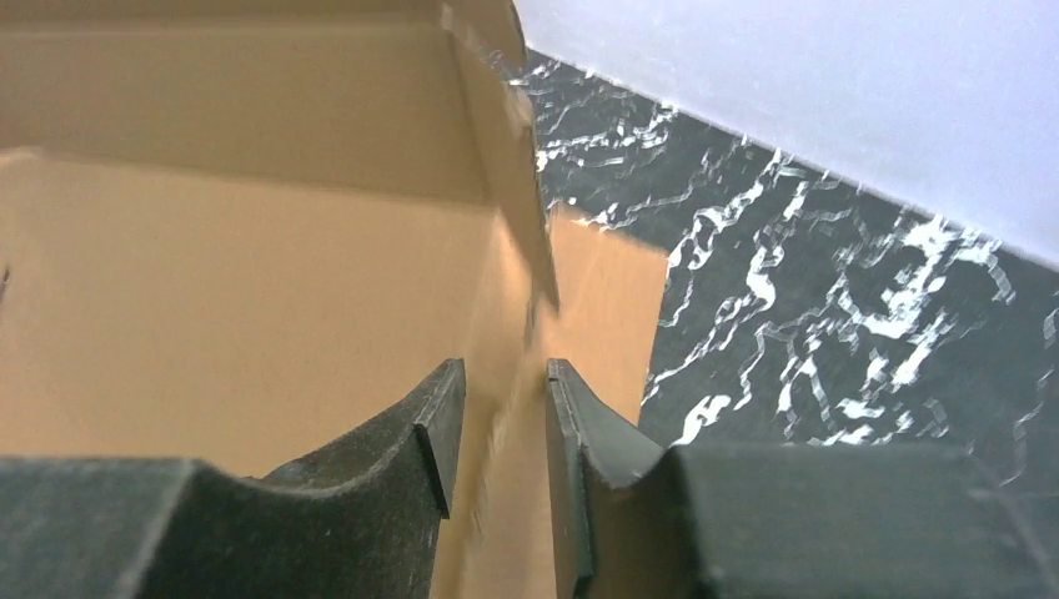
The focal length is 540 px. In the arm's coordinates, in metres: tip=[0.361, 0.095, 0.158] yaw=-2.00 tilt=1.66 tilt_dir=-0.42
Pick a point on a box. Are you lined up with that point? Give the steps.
Box: at (277, 242)
Where the gripper would land if it went straight down: (502, 563)
Offset right in the picture ≈ -0.087 m
Offset up in the picture ≈ 0.070 m
Picture right, in the arm's axes = (cos(yaw), sin(yaw)) = (cos(-2.00), sin(-2.00)) = (-0.416, -0.909)
Picture up, in the arm's axes = (-sin(yaw), cos(yaw)) = (0.909, -0.416)
Move = offset right × picture right + offset up × picture up = -0.087 × (-0.416, -0.909) + 0.070 × (0.909, -0.416) = (0.100, 0.050) m
Goal = tip + move = (0.361, 0.095) + (0.100, 0.050) = (0.461, 0.145) m
Length of the move = √(0.100² + 0.050²) = 0.112 m
Lined up (within 0.02 m)? 0.112 ≥ 0.02, so no
